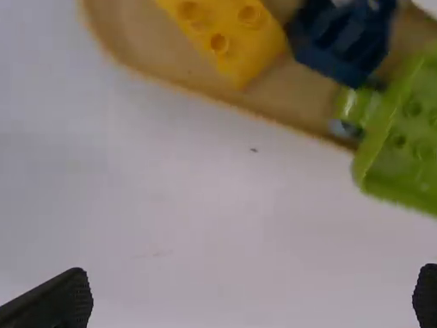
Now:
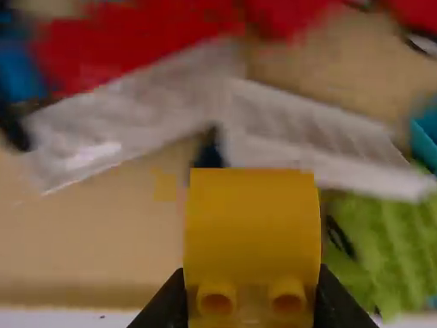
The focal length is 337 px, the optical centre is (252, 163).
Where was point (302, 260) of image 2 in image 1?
moved
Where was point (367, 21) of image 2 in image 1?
out of view
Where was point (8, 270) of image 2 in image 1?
[175, 69]
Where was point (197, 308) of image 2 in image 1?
on the gripper
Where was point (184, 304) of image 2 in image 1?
on the gripper
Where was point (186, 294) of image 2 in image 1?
on the gripper
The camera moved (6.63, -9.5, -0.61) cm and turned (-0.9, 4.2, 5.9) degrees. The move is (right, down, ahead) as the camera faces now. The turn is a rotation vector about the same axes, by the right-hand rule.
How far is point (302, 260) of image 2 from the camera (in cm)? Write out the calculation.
Same point in image 1: it moved, so can't triangulate
Depth ≈ 7.8 cm
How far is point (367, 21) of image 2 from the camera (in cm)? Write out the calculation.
Same point in image 1: out of view, so can't triangulate
Depth ≈ 16.0 cm
